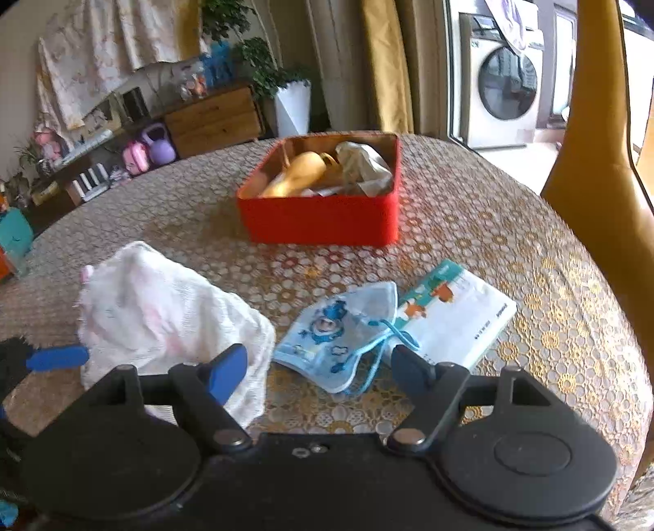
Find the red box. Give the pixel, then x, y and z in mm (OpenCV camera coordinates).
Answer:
[323, 221], at (3, -61, 320)

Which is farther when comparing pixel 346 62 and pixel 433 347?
pixel 346 62

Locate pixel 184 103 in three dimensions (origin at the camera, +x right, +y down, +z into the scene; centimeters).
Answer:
(-75.9, -97.2, 136.8)

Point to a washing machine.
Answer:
(503, 90)

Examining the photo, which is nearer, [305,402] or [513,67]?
[305,402]

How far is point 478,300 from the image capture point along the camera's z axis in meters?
0.231

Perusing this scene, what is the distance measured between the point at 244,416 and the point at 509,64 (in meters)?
1.891

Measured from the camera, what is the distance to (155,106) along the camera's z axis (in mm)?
1514

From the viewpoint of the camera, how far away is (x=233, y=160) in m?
0.572

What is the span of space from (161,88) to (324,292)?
195.3cm

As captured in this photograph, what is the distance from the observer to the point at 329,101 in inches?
60.40

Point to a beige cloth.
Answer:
(364, 168)

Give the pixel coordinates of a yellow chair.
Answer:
(593, 163)

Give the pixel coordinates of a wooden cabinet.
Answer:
[213,119]

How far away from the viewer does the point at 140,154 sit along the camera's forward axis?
1.463 metres

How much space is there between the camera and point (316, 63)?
4.747 feet

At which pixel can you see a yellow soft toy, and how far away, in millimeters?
(303,178), 371 millimeters

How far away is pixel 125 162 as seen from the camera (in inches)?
57.64

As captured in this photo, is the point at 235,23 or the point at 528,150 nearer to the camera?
the point at 235,23

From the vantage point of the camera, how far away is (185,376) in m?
0.083

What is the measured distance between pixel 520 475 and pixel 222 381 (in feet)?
0.317

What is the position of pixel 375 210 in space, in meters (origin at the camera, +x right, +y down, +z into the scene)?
(0.055, -0.068, 0.296)

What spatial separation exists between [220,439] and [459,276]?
0.248 m
